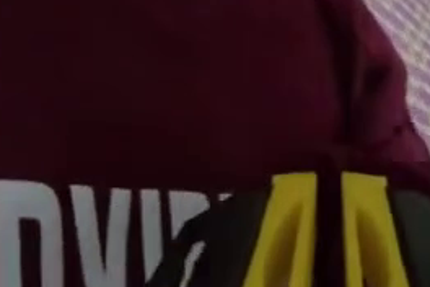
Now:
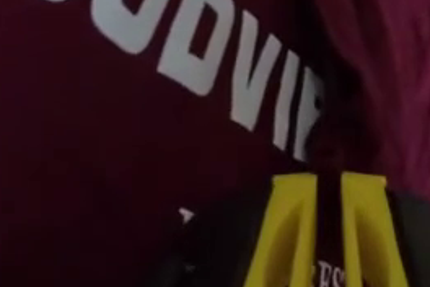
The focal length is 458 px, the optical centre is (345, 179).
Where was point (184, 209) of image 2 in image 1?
out of view
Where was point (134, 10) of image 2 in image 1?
out of view
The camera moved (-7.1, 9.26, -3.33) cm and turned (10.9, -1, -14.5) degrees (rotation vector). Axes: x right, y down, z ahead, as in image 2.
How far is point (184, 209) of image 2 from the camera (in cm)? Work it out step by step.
Match in image 1: out of view, so can't triangulate
Depth ≈ 16.7 cm
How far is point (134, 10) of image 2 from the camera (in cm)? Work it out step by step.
Match in image 1: out of view, so can't triangulate
Depth ≈ 15.8 cm
